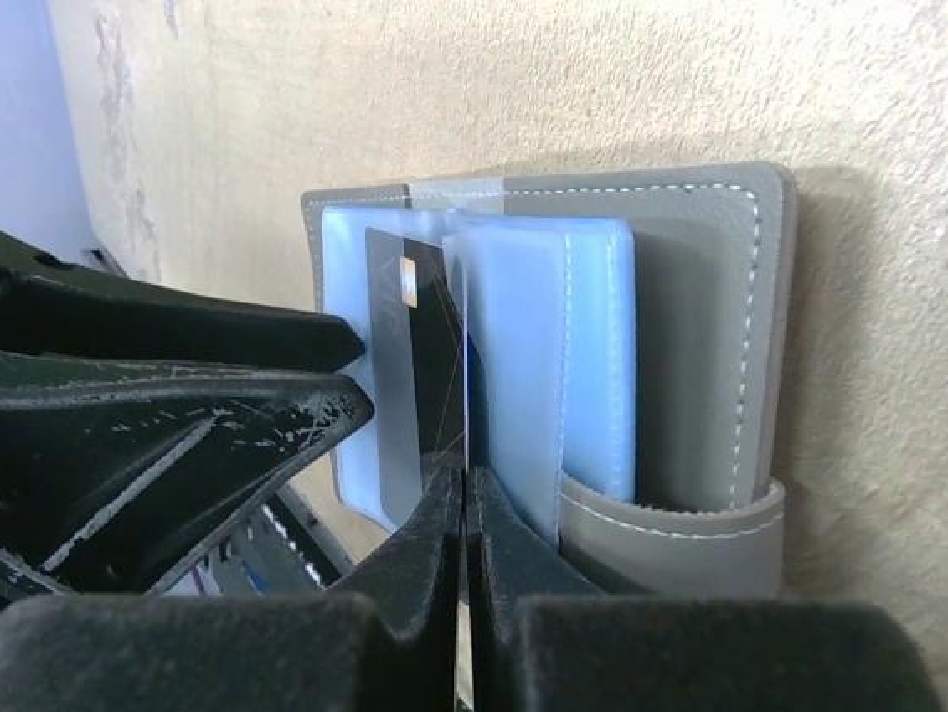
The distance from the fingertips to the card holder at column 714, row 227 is 8 centimetres.
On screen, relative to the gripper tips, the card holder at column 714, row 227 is higher.
